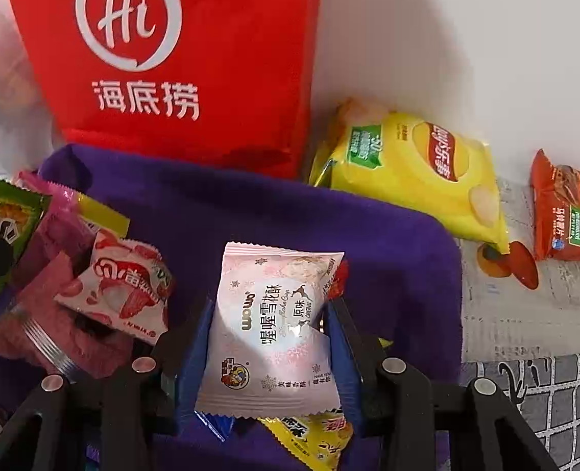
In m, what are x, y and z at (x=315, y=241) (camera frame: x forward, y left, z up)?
(0.220, -0.018, -0.004)

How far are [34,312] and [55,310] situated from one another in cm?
1.3

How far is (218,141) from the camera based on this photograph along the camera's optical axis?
0.208m

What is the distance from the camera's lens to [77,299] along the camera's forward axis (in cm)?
13.7

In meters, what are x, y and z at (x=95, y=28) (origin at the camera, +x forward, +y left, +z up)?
(0.142, 0.125, 0.135)

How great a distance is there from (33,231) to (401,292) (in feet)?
0.741

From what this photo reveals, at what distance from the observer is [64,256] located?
15.5 cm

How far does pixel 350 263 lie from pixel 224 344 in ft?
0.416

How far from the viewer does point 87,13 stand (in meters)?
0.132

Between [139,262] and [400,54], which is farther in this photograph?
[400,54]

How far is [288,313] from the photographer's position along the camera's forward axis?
0.105 metres

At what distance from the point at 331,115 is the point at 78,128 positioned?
24.3 centimetres

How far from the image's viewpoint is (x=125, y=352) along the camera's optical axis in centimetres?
15.3

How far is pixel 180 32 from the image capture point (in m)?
0.144

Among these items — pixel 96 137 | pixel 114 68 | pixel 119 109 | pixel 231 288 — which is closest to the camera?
pixel 231 288

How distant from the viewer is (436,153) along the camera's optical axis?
0.795 feet

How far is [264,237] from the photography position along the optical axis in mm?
223

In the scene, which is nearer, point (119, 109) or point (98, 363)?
point (98, 363)

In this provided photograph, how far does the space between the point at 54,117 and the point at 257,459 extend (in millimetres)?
343

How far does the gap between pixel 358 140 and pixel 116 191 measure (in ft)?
0.679

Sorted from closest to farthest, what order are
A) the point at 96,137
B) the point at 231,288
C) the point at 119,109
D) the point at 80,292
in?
1. the point at 231,288
2. the point at 80,292
3. the point at 119,109
4. the point at 96,137

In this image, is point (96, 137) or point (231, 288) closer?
point (231, 288)

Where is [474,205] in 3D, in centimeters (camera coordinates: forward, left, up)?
(23.2, -15.5, 2.4)
